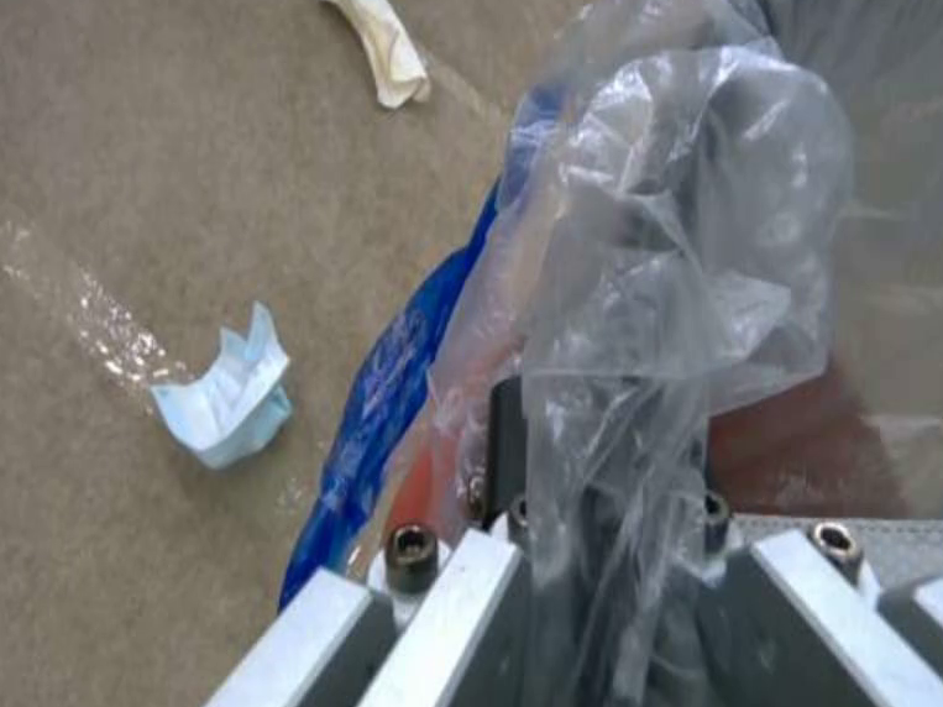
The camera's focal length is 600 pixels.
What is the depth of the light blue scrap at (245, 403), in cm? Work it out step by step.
Actual size ≈ 7.8 cm
Edges: (213, 364), (274, 438)
Size in the image = √((274 − 213)² + (438 − 364)²) = 96 px
Depth = focal length × actual size / size in the image = 600 × 7.8 / 96 = 48.8 cm
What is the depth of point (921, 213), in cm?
17.6
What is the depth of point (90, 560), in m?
0.409
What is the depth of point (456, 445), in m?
0.128
